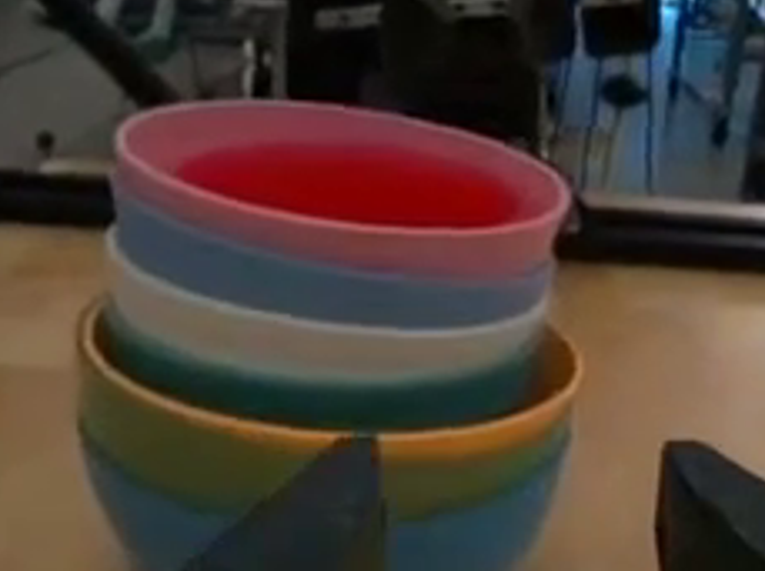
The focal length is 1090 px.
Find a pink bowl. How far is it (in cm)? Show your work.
Pixel: (178, 138)
Endpoints: (119, 144), (560, 225)
Span in pixels = sqrt((560 - 119)^2 + (225 - 144)^2) = 448 px
Actual span ≈ 14.8 cm
Depth = focal length * actual span / span in pixels = 1090 * 14.8 / 448 = 36.0 cm
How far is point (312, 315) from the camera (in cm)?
29.9
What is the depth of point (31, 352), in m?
0.58
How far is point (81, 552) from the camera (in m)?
0.41
